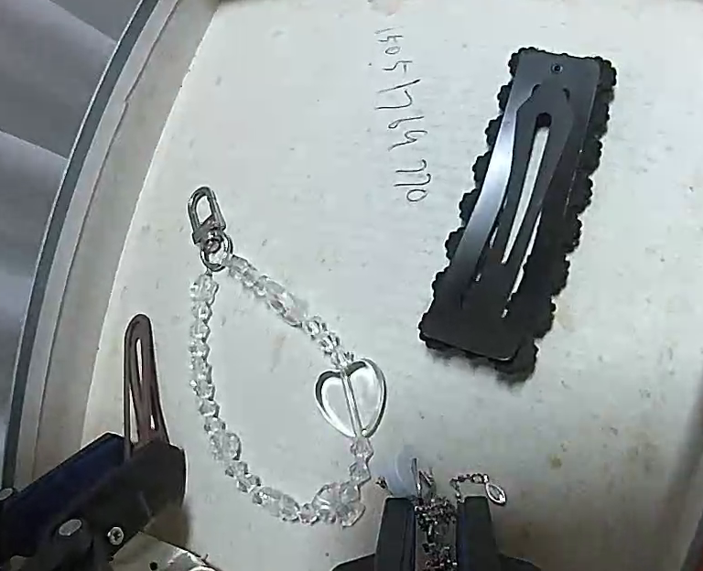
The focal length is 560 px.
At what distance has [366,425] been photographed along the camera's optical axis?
5.47 inches

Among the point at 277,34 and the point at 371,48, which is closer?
the point at 371,48

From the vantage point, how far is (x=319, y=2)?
0.184 m

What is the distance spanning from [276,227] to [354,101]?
0.044 meters

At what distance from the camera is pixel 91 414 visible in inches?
7.98

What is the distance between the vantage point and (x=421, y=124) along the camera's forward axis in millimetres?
151

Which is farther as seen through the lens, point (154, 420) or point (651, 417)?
point (154, 420)

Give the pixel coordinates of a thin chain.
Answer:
(436, 530)

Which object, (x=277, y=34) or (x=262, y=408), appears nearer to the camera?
(x=262, y=408)

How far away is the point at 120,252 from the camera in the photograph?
209mm

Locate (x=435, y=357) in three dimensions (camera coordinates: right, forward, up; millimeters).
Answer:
(20, 134, -17)

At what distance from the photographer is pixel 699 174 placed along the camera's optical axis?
11.2 cm

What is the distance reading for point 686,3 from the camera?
0.120 metres

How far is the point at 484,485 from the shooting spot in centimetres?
12.1

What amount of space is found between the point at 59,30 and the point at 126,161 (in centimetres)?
18.8

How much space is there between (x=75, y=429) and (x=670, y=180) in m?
0.220

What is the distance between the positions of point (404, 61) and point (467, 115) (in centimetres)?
3.0

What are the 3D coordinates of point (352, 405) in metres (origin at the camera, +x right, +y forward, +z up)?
(0.000, 0.142, -0.031)
